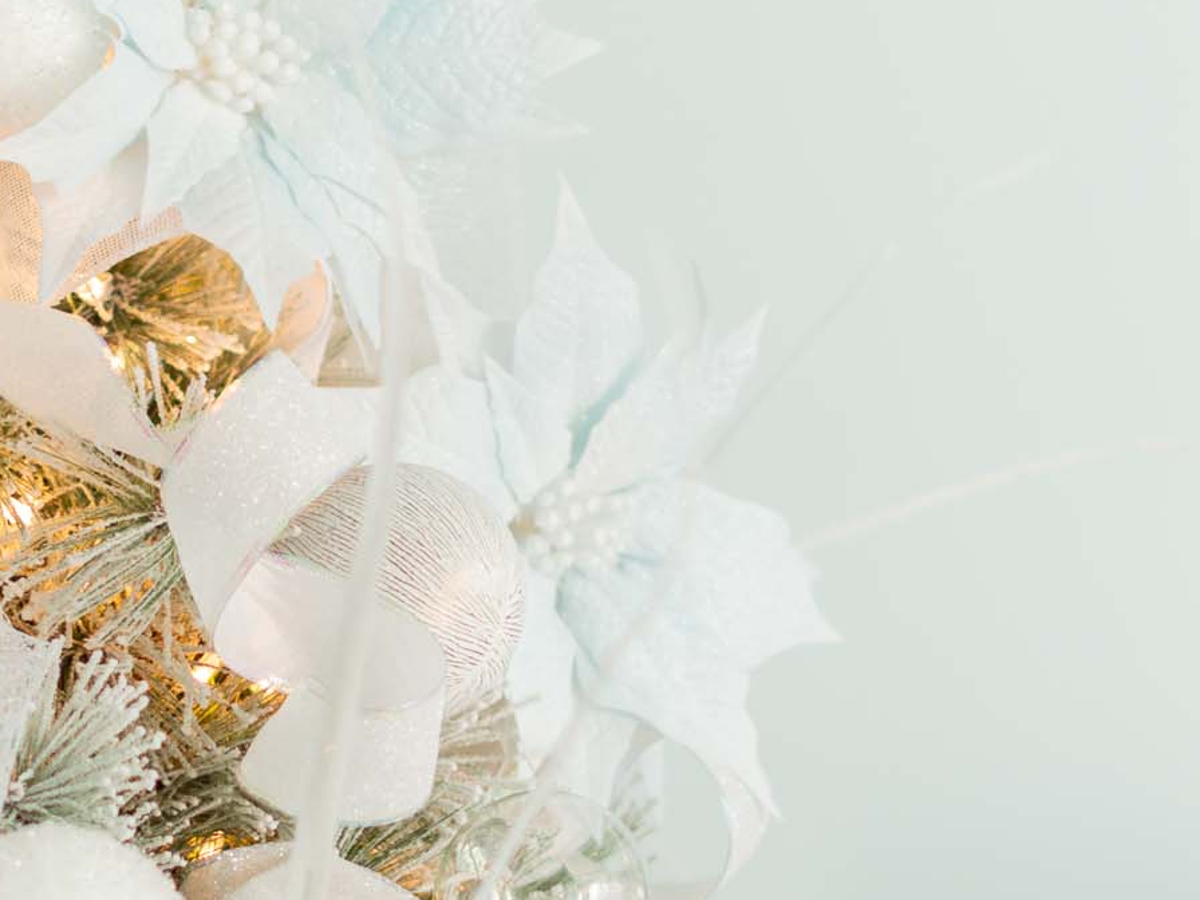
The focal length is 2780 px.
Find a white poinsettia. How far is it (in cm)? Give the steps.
Pixel: (620, 521)
Endpoints: (564, 193), (738, 853)
Size in pixels = sqrt((738 - 564)**2 + (853 - 193)**2) = 683 px
Real size ~ 21.5 cm
Distance from the camera = focal length * real size / size in pixels = 2780 * 21.5 / 683 = 87.5 cm
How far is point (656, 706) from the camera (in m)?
0.863
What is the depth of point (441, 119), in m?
0.848
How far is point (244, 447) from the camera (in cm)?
76.2
